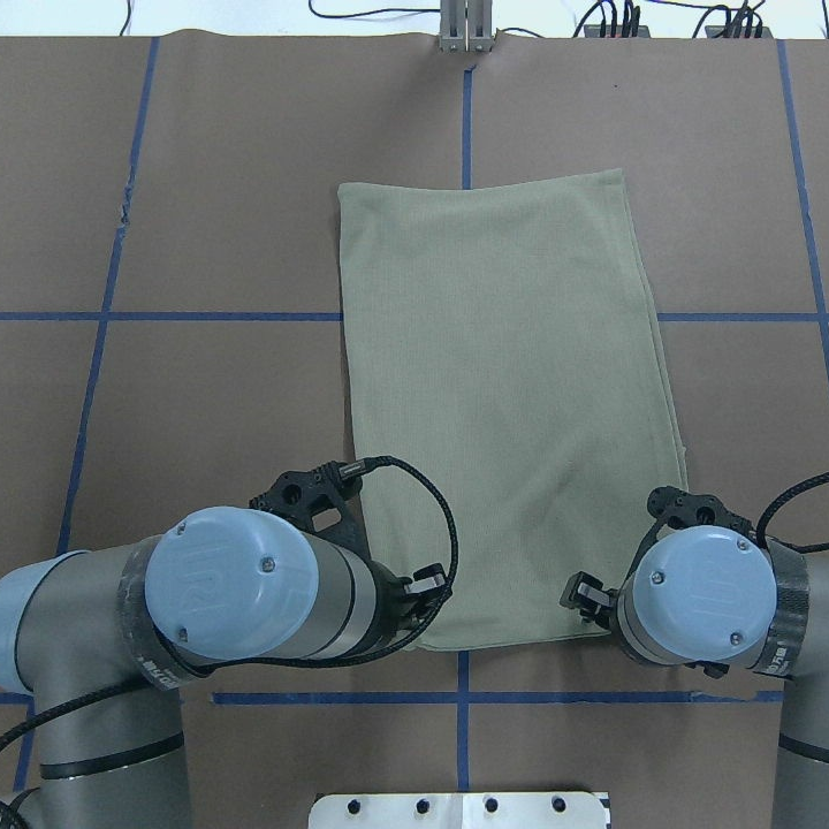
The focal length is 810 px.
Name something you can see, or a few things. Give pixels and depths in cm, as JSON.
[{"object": "aluminium frame post", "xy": [465, 25], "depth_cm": 99.1}]
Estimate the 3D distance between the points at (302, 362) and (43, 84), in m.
0.520
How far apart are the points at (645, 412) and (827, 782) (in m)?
0.444
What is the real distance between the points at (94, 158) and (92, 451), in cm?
38.2
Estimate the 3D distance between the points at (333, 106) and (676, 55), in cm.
44.1
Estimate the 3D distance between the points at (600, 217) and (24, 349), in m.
0.662
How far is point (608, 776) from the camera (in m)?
0.734
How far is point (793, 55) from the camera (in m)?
1.035
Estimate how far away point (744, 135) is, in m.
0.986
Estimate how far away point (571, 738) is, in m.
0.745
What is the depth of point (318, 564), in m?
0.449
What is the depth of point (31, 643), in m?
0.438
